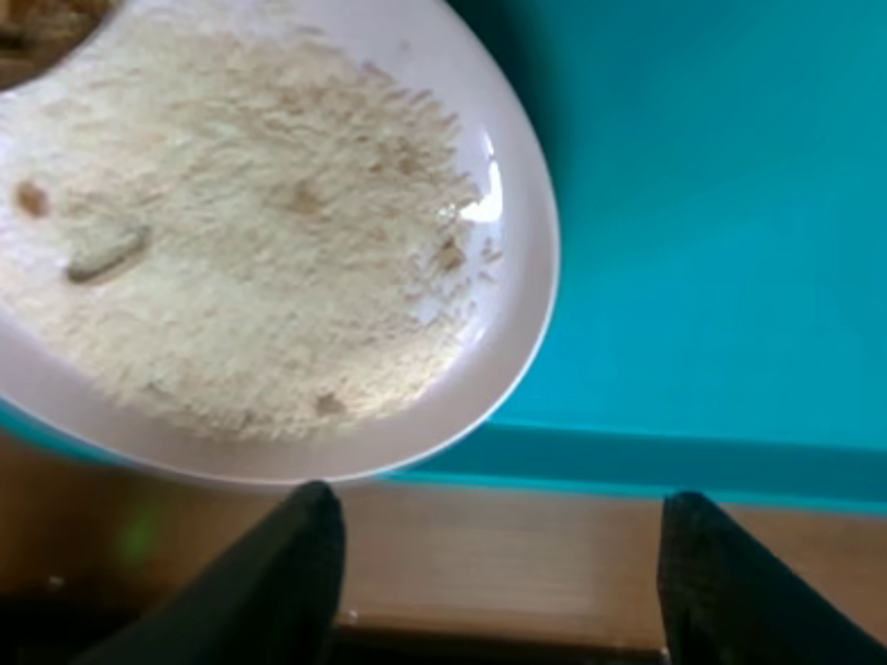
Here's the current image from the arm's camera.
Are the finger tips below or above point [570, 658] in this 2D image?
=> The finger tips appear above point [570, 658] in the 2D image.
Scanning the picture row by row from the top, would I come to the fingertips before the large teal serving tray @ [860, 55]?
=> No.
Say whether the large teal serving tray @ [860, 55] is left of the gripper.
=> No.
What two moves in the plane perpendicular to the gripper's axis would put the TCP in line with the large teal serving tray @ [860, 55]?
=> The gripper should go 82mm right and 41mm up.
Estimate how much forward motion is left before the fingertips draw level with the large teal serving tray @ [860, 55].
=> Around 101mm to go.
